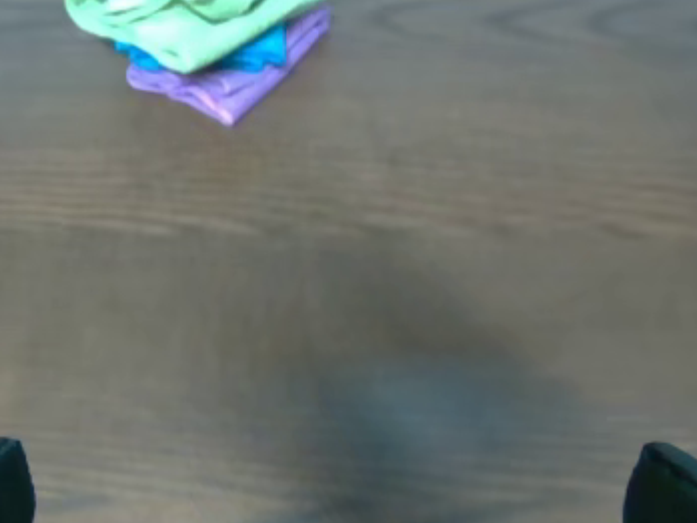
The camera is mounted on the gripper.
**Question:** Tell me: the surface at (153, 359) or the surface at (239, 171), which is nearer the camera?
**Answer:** surface at (153, 359)

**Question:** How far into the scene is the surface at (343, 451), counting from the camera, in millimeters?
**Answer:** 381

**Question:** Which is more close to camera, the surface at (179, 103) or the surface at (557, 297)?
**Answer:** surface at (557, 297)

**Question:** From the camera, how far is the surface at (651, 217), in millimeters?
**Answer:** 485

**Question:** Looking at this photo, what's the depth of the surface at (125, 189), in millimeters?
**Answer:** 478

